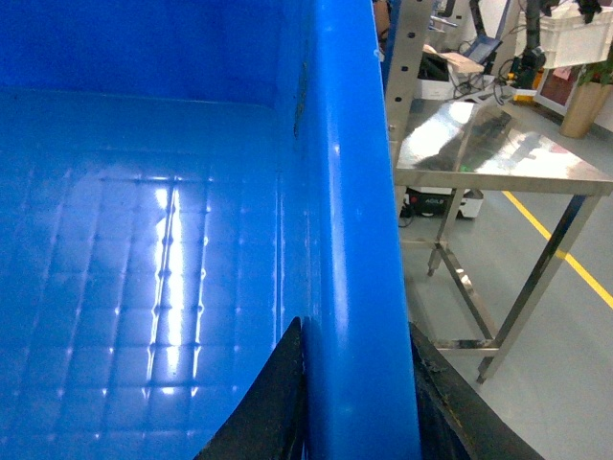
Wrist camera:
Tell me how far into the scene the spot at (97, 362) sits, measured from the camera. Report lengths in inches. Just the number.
8.2

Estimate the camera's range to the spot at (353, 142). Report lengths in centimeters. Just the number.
8.4

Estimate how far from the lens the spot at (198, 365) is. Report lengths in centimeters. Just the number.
21.3

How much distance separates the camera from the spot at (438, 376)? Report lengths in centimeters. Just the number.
7.7

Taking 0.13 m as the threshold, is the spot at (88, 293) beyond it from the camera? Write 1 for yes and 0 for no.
1

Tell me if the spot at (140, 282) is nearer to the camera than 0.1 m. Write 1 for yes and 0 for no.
0

